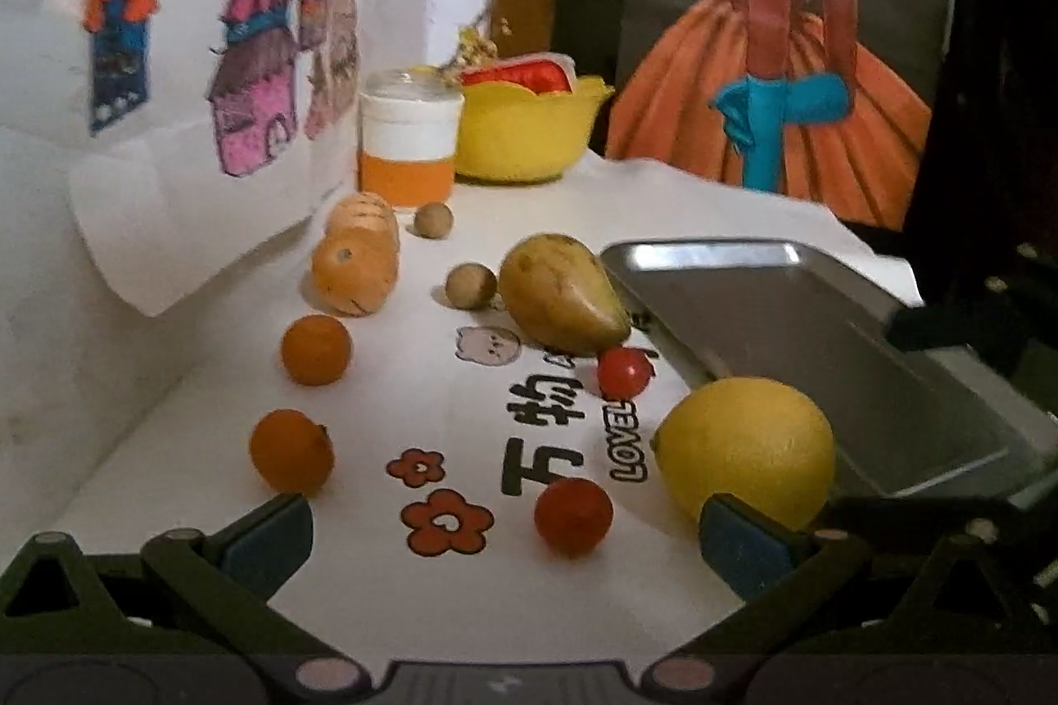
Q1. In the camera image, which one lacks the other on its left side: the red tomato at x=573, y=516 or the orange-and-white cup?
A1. The orange-and-white cup.

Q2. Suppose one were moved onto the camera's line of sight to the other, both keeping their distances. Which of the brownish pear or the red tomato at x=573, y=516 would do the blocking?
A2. The red tomato.

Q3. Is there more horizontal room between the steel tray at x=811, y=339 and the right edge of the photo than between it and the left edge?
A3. No.

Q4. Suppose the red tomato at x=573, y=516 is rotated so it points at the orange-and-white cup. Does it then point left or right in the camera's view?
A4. Left.

